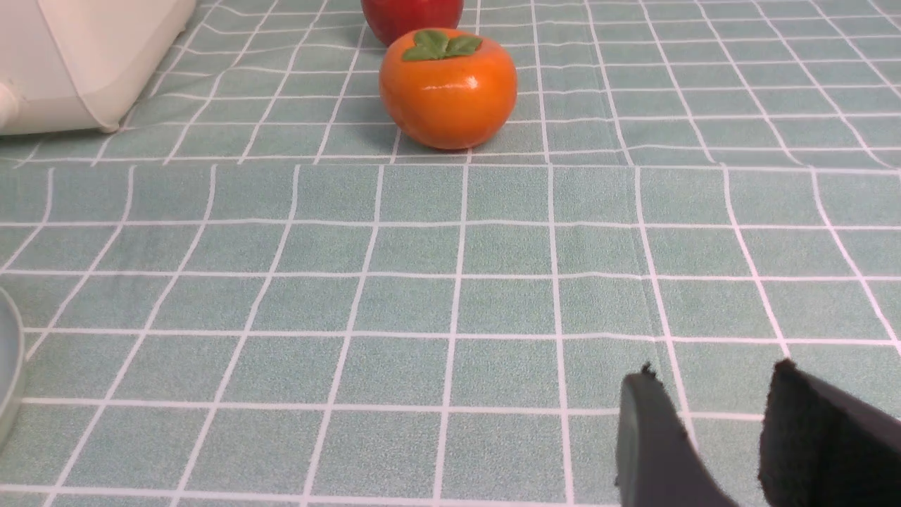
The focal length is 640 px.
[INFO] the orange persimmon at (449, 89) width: 3.3 inches
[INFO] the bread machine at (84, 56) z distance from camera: 15.1 inches
